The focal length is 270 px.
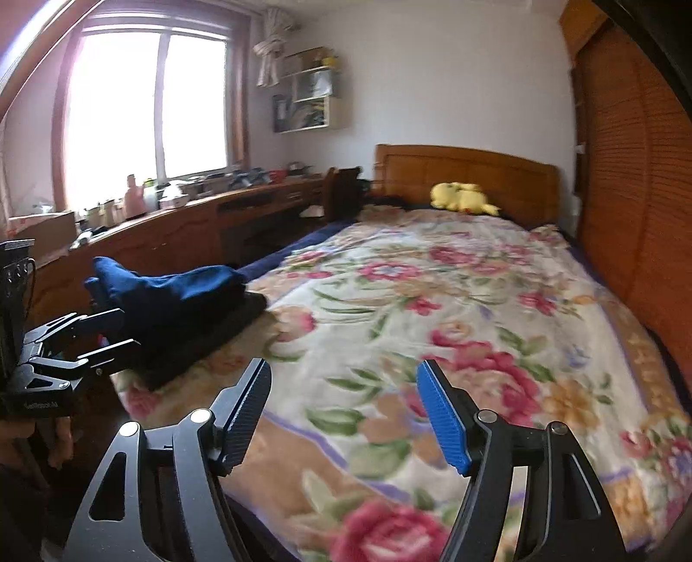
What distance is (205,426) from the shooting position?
71 millimetres

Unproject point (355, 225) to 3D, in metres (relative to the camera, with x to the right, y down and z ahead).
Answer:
(0.032, -0.355, 1.285)

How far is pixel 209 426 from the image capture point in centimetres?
7.2

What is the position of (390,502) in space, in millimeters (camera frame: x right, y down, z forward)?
(46, 227, 235)

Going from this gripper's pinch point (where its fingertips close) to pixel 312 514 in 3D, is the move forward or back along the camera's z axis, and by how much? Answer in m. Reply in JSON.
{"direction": "forward", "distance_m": 0.088}

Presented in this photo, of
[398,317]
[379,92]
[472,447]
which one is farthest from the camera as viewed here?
[379,92]

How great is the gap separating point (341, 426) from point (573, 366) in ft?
1.488

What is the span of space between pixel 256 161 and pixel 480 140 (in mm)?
1645

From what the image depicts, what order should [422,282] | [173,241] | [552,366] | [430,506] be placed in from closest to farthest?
[430,506] < [552,366] < [422,282] < [173,241]

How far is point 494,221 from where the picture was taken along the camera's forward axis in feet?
4.281

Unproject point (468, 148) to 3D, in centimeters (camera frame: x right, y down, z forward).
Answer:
(80.7, -101.1, 148.9)

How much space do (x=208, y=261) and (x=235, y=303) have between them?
0.837m

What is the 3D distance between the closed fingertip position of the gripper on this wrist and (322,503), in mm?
217

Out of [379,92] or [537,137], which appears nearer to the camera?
[537,137]

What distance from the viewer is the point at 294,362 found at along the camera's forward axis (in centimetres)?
45.1

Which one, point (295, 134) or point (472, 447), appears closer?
point (472, 447)

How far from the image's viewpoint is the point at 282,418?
0.344m

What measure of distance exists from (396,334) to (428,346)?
6.8 cm

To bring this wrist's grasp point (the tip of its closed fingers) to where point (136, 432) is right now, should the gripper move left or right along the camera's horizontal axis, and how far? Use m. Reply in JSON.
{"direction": "left", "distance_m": 0.070}

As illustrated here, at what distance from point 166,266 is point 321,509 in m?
1.190

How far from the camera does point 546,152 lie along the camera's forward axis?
4.135 feet

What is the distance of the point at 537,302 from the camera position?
1.936 feet

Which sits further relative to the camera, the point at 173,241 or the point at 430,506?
the point at 173,241

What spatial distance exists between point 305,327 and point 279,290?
19.7 cm

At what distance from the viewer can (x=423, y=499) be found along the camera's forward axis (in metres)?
0.234

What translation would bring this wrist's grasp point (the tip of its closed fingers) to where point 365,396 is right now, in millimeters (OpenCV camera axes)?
(24, 111, 260)

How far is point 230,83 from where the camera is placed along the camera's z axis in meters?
1.358
